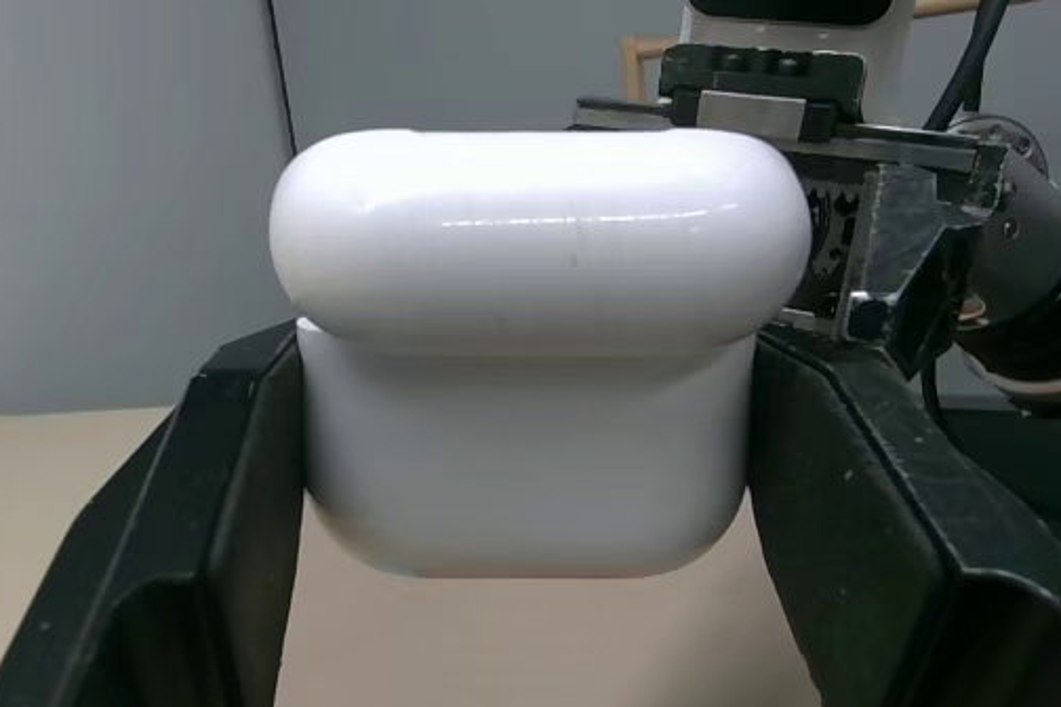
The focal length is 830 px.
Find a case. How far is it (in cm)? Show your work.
Pixel: (535, 362)
Edges: (302, 355), (753, 352)
Size in the image = √((753 − 302)² + (355 − 352)²) = 451 px
Real size ≈ 4.7 cm
Distance = focal length × real size / size in the image = 830 × 4.7 / 451 = 8.6 cm
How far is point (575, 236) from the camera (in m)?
0.072
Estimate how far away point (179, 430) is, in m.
0.073
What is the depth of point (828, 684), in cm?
7.1
